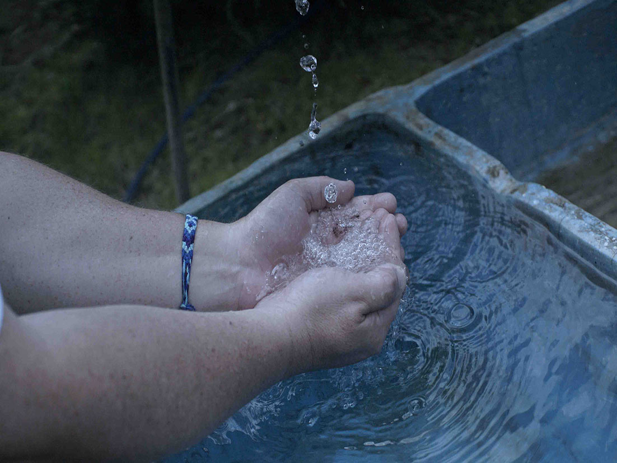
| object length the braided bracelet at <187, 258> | 2.4 in. |
